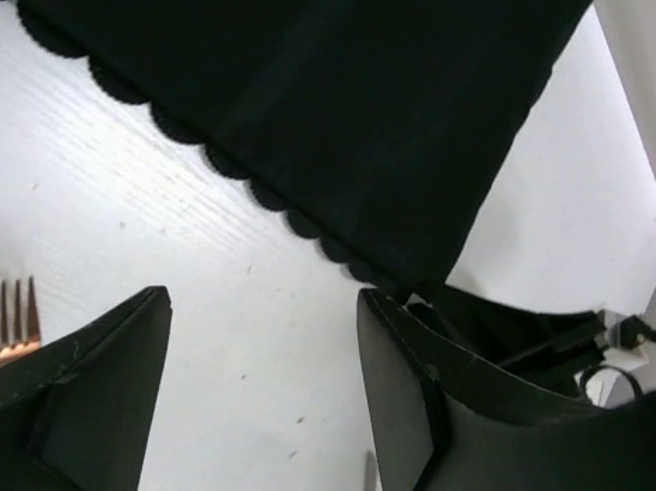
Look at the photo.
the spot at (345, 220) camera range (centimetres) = 38.2
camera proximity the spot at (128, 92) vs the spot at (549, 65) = spot at (128, 92)
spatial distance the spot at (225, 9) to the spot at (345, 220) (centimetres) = 15.8
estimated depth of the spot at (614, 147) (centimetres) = 64.5
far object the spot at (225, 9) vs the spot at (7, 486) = spot at (225, 9)
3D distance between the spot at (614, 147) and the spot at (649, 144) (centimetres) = 10.1
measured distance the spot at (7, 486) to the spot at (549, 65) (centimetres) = 53.5
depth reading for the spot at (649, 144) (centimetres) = 71.0
